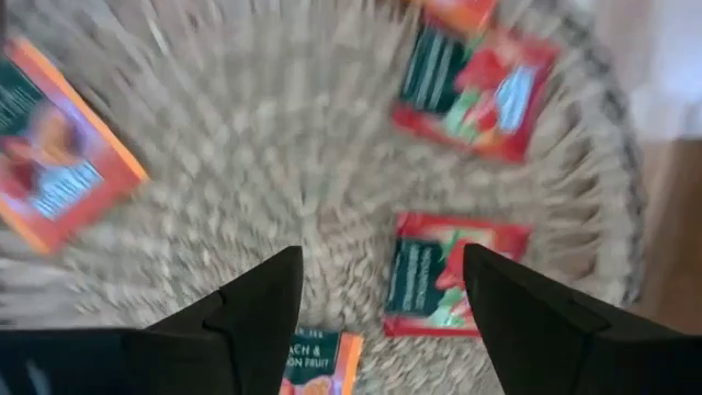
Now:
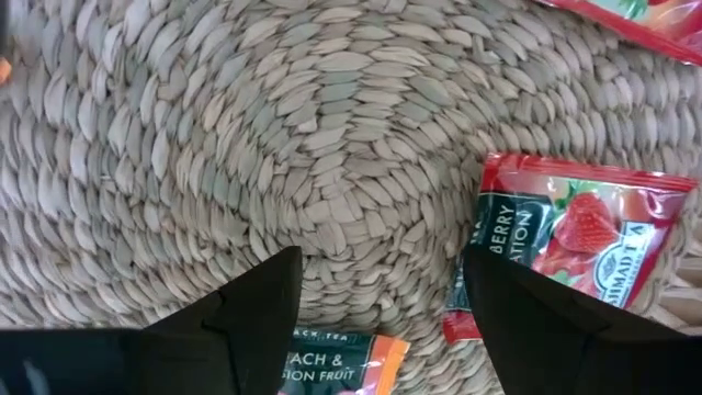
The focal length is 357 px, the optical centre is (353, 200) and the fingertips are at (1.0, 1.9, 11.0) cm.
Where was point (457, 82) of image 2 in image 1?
[382, 175]
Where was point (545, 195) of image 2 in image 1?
[437, 238]
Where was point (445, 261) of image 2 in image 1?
[383, 283]
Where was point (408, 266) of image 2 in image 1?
[360, 286]
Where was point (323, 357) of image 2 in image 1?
[307, 347]
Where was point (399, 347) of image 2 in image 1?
[359, 344]
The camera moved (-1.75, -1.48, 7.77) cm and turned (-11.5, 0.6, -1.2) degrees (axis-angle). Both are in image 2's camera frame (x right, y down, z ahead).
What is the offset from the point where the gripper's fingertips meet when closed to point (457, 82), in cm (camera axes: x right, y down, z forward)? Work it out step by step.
Match in image 1: (382, 175)
Lens distortion: small
Without the rotation = (382, 175) rotated by (11.5, -0.6, 1.2) degrees = (380, 102)
Shift in x = 380 - 457 = -77 px
Pixels from centre = 380 - 353 = 27 px
Depth = (focal length * move right - pixels from centre * move ahead) / shift = (357 * (-1.75) - 27 * 7.77) / (-77) = (-624.75 - 209.79) / (-77) = -834.54 / (-77) = 10.8 cm
Right of the camera = (x - centre x) * depth / focal length = (457 - 353) * 10.8 / 357 = 3.1 cm
Down from the camera = (y - centre y) * depth / focal length = (82 - 200) * 10.8 / 357 = -3.6 cm
From the fingertips = (right, down, depth) - fingertips = (3.1, -3.6, 10.8) - (1.0, 1.9, 11.0) = (2.1, -5.5, -0.2) cm
Between the fingers? no
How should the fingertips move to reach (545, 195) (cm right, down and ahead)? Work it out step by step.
Match in image 1: (437, 238)
Lens distortion: small
Without the rotation = (437, 238) rotated by (11.5, -0.6, 1.2) degrees = (433, 168)
Shift in x = 433 - 545 = -112 px
Pixels from centre = 433 - 353 = 80 px
Depth = (focal length * move right - pixels from centre * move ahead) / shift = (357 * (-1.75) - 80 * 7.77) / (-112) = (-624.75 - 621.6) / (-112) = -1246.35 / (-112) = 11.1 cm
Right of the camera = (x - centre x) * depth / focal length = (545 - 353) * 11.1 / 357 = 6.0 cm
Down from the camera = (y - centre y) * depth / focal length = (195 - 200) * 11.1 / 357 = -0.2 cm
From the fingertips = (right, down, depth) - fingertips = (6.0, -0.2, 11.1) - (1.0, 1.9, 11.0) = (5.0, -2.1, 0.1) cm
Between the fingers? no
